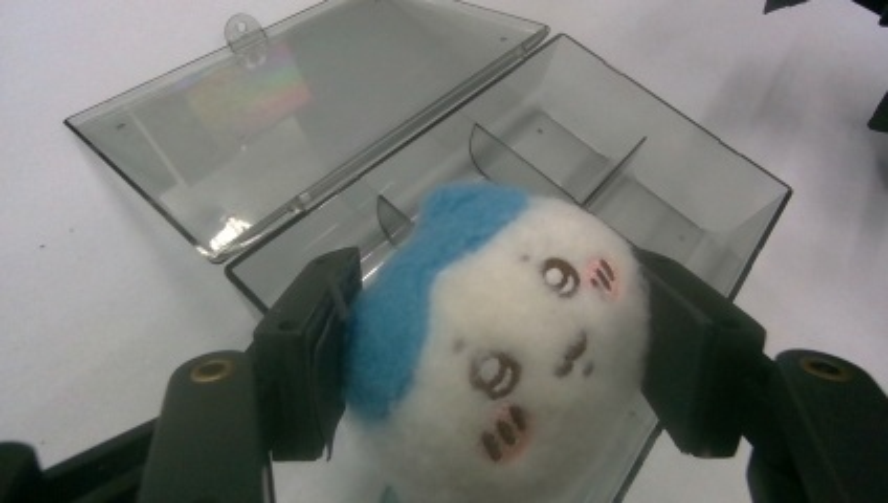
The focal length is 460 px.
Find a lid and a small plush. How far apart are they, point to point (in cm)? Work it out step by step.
Lid: at (246, 135), depth ≈ 20.6 cm
Small plush: at (497, 330), depth ≈ 6.7 cm
Gap in the image plane ≈ 11.7 cm
Depth gap = 20.6 - 6.7 = 13.9 cm
Distance = √(gap in the image plane² + depth gap²) = √(11.7² + 13.9²) = 18.2 cm
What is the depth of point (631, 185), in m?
0.23
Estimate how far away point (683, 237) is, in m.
0.22
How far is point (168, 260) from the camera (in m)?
0.17
